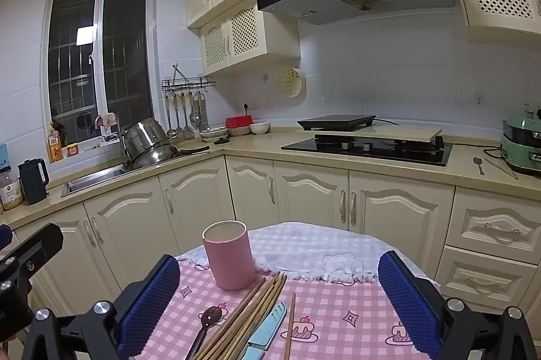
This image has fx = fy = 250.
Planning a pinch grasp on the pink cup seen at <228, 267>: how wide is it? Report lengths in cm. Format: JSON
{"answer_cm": 7.7}
